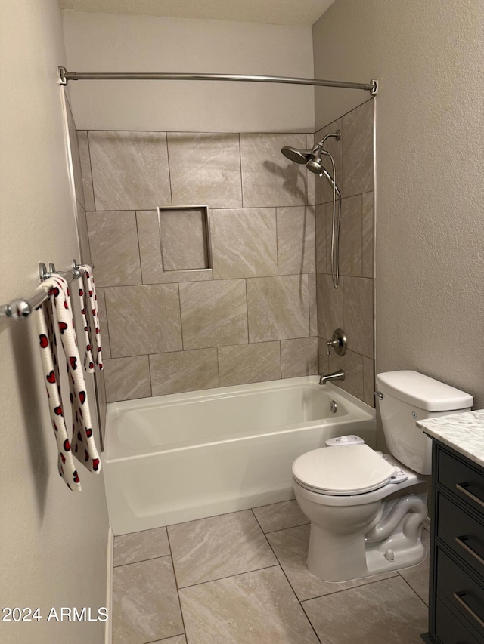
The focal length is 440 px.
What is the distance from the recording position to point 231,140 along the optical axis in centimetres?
287

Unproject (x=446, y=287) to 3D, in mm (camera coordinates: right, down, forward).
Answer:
(872, -148, 1896)

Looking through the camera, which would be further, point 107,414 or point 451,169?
point 107,414

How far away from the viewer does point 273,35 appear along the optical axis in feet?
9.37

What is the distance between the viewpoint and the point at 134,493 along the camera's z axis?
2.28 meters

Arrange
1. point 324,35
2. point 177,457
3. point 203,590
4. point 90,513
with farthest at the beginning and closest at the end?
point 324,35 > point 177,457 > point 203,590 > point 90,513

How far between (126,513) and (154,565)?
327 millimetres

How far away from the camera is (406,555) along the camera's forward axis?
79.1 inches

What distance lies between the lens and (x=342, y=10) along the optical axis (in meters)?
2.52

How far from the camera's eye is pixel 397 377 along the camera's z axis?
204 cm

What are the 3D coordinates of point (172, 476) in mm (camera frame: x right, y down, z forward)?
(-363, 805, 2311)

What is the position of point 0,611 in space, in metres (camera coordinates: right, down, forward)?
(-0.31, 0.37, 0.57)

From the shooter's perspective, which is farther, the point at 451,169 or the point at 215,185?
the point at 215,185

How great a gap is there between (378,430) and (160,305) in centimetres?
154

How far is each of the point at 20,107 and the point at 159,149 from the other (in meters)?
1.85

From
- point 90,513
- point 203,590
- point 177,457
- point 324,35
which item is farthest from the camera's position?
point 324,35

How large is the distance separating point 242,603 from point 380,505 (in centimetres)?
73

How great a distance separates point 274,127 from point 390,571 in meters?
2.63

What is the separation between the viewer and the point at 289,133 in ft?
9.78

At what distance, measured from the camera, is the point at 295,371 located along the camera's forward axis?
3260 mm

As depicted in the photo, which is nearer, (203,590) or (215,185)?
(203,590)

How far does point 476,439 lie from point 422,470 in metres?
0.65

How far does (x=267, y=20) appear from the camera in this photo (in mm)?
2797
